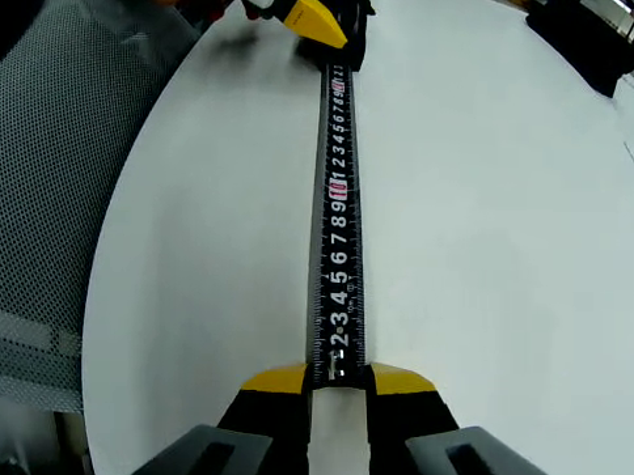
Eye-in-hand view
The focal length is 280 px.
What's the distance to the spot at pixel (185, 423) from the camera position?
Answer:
4.6 in
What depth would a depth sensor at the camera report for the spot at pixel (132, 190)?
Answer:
7.0 in
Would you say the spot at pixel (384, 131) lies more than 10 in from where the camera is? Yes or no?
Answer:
No
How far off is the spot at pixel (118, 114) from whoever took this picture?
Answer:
8.1 in
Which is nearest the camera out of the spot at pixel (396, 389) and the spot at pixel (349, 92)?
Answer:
The spot at pixel (396, 389)
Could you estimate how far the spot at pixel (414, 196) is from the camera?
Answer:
6.3 in
